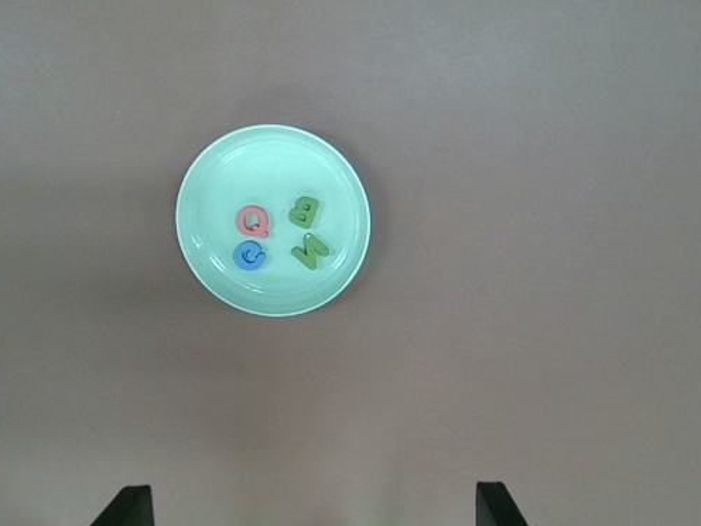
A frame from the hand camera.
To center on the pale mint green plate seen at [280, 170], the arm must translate left.
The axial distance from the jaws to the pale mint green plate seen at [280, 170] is 42 centimetres.
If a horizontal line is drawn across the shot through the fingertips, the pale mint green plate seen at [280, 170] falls above it.
